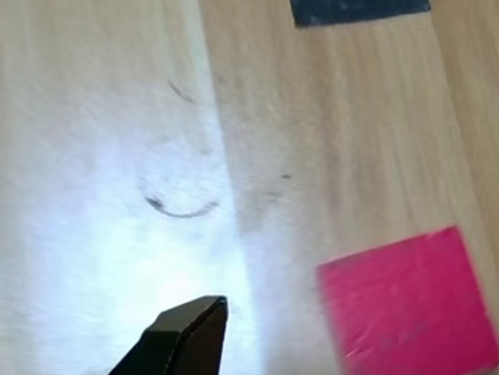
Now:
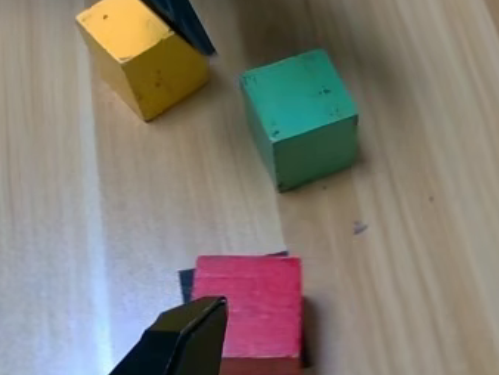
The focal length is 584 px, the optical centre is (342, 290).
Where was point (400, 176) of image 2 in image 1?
out of view
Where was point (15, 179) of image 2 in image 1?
out of view
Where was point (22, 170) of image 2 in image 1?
out of view
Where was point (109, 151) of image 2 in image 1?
out of view
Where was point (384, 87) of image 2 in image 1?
out of view
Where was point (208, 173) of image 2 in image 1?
out of view
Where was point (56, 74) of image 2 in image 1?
out of view
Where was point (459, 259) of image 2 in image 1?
out of view
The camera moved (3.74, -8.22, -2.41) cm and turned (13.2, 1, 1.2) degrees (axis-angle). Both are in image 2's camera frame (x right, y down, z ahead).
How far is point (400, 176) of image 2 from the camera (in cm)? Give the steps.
In image 1: out of view, so can't triangulate
Depth ≈ 28.9 cm
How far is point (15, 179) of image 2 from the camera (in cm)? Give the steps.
In image 1: out of view, so can't triangulate
Depth ≈ 27.3 cm
